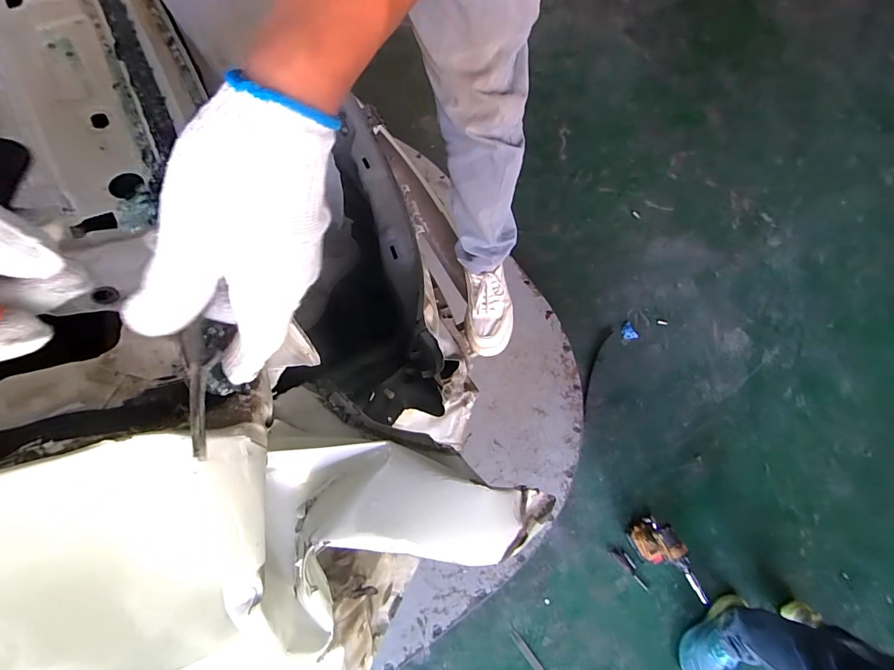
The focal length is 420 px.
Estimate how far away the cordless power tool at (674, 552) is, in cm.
125.5
